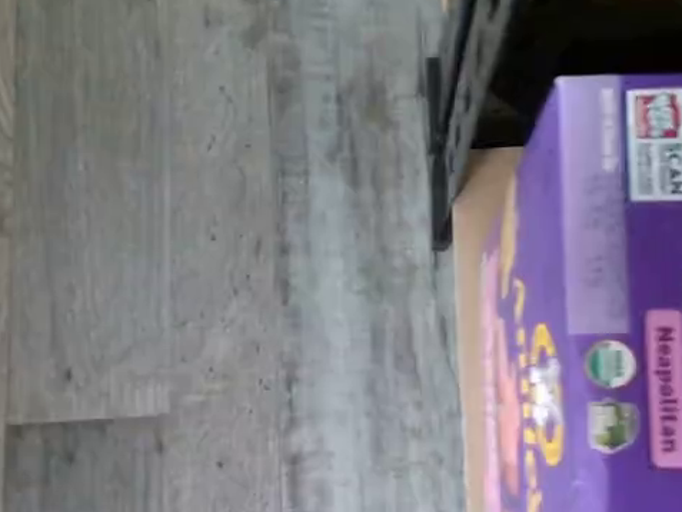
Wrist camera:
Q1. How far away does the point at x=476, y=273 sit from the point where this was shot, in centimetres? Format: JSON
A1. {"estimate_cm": 38.2}

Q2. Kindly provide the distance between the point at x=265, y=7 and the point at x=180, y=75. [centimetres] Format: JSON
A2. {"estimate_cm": 6.2}

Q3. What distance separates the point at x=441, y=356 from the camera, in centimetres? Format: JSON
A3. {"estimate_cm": 45.2}

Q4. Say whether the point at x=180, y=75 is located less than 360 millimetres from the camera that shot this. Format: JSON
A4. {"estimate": false}

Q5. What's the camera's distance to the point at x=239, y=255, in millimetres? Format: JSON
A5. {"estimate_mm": 467}

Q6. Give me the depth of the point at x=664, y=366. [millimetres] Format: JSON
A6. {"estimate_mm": 175}

